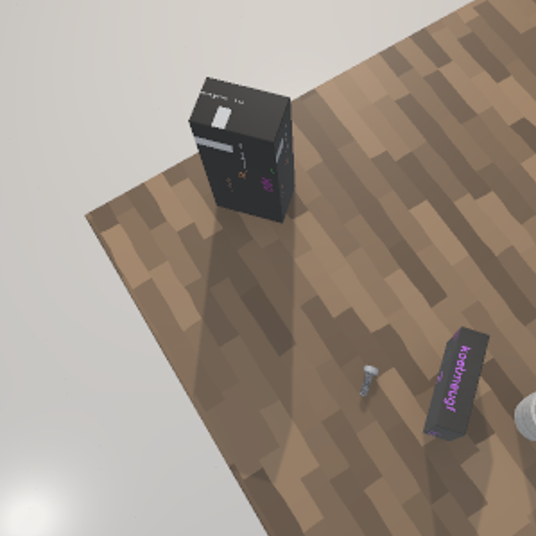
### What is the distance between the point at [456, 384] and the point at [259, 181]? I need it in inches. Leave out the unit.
11.0

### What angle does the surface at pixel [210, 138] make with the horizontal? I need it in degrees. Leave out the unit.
90

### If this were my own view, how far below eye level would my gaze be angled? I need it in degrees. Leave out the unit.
70

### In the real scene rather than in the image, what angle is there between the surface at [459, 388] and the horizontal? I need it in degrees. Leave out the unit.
0

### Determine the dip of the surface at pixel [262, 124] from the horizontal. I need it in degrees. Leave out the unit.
0

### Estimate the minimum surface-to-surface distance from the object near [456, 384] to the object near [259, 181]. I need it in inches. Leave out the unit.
9.0

